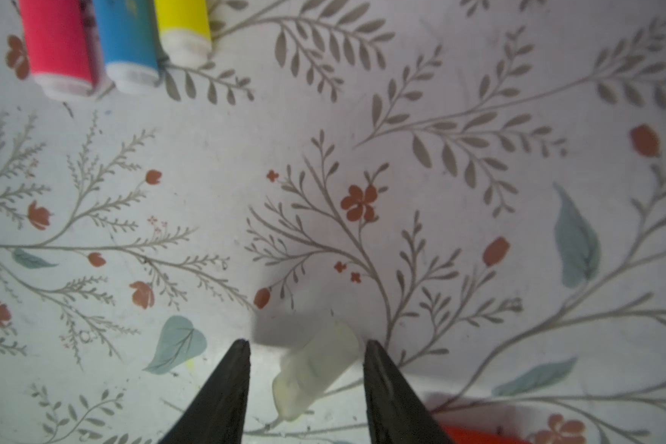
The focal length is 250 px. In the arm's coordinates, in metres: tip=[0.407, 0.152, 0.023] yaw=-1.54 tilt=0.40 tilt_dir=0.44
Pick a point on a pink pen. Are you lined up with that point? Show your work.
Pink pen: at (49, 6)
Spot straight below the gripper: (306, 346)
Gap right in the image ≈ -0.082 m
Gap up in the image ≈ 0.115 m
Image right, in the arm's axes = (cos(yaw), sin(yaw)) = (cos(-1.54), sin(-1.54)) = (0.031, -1.000)
Image up, in the arm's axes = (-sin(yaw), cos(yaw)) = (1.000, 0.031)
Move = gap right · image right + gap up · image up = -0.082 · (0.031, -1.000) + 0.115 · (1.000, 0.031) = (0.112, 0.086) m
Goal = tip + move = (0.407, 0.152) + (0.112, 0.086) = (0.519, 0.238) m
Distance to move = √(0.112² + 0.086²) = 0.141 m
Lined up (within 0.02 m)? 0.141 ≥ 0.02, so no
